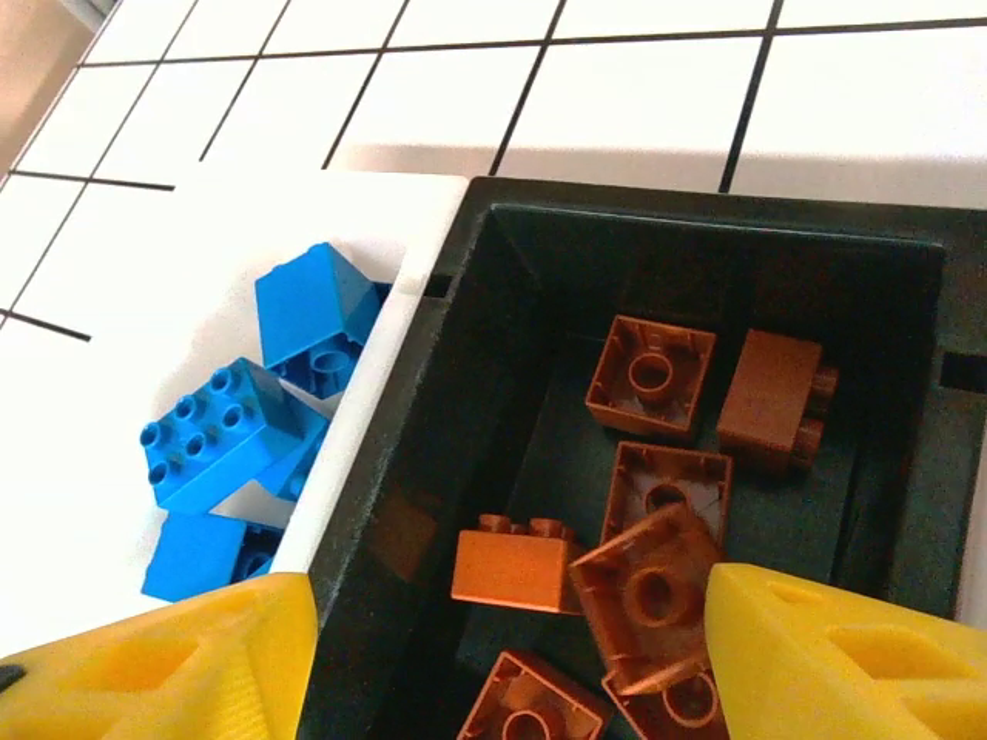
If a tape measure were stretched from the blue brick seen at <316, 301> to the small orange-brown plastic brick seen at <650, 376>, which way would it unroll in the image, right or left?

right

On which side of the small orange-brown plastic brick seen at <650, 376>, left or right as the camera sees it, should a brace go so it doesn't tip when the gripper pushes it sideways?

right

